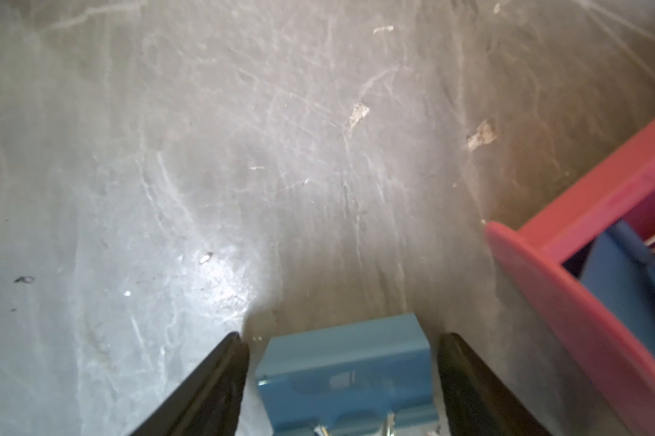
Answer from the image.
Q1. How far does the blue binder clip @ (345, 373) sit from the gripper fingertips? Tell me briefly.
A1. The blue binder clip @ (345, 373) is located 1.3cm from the end effector's fingertips.

